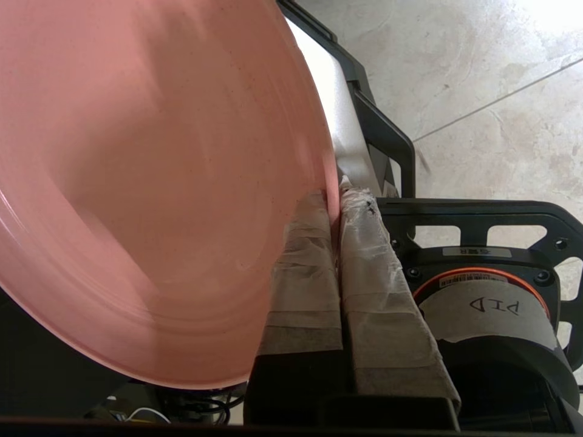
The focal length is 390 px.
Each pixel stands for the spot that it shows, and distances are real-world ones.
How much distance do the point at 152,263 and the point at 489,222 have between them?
0.20 meters

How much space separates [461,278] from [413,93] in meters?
0.46

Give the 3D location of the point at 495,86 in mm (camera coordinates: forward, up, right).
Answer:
(572, 197, 304)

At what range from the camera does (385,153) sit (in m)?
0.46

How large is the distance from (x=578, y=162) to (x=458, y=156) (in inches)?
6.91

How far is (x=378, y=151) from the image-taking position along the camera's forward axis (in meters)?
0.46

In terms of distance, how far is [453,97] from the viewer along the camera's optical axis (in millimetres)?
596

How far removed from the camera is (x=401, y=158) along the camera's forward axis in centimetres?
45.7

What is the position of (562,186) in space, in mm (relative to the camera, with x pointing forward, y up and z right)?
(609, 52, 432)

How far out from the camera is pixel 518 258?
23.9 cm

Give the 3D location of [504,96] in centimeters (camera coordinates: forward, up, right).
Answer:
(57.4, 18.3, 31.9)

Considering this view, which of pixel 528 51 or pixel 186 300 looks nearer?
pixel 186 300

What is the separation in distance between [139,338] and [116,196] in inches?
2.94

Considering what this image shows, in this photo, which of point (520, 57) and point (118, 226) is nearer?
point (118, 226)

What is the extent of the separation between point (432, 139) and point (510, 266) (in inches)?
17.47

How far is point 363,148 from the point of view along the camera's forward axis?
17.39 inches

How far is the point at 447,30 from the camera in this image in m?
0.56

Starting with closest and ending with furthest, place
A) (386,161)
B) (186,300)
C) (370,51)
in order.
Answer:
(186,300), (386,161), (370,51)

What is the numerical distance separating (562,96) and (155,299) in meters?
0.62

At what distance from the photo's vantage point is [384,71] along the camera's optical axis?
615 mm

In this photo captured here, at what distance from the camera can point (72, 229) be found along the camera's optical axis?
0.21 m

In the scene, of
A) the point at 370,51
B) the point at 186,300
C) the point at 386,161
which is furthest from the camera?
the point at 370,51
